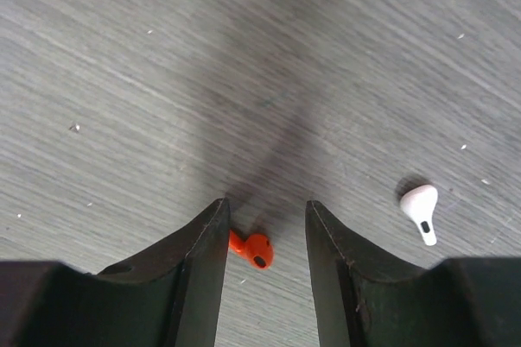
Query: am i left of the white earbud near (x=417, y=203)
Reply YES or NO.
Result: YES.
